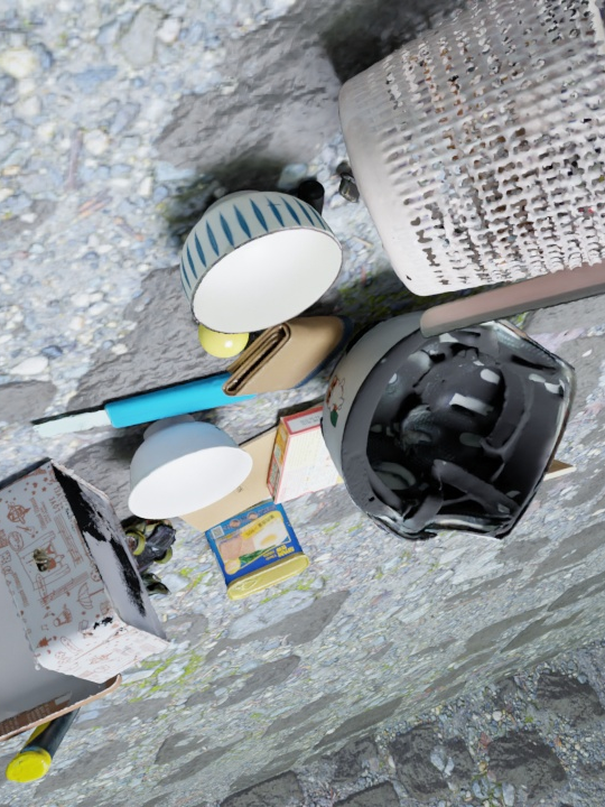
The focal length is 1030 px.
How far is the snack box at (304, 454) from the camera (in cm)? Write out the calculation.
Edges: (287, 415), (306, 494)
True size across the line of sight ~ 8.7 cm
Apparent size = sqrt((306 - 287)**2 + (494 - 415)**2) = 81 px
Distance from the camera = focal length * true size / apparent size = 1030 * 8.7 / 81 = 110.6 cm
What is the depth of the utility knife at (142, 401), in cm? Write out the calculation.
Edges: (36, 432), (224, 387)
True size across the line of sight ~ 17.0 cm
Apparent size = sqrt((224 - 36)**2 + (432 - 387)**2) = 193 px
Distance from the camera = focal length * true size / apparent size = 1030 * 17.0 / 193 = 90.7 cm
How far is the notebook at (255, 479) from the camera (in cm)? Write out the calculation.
Edges: (308, 402), (209, 528)
True size across the line of sight ~ 17.6 cm
Apparent size = sqrt((308 - 209)**2 + (528 - 402)**2) = 160 px
Distance from the camera = focal length * true size / apparent size = 1030 * 17.6 / 160 = 113.3 cm
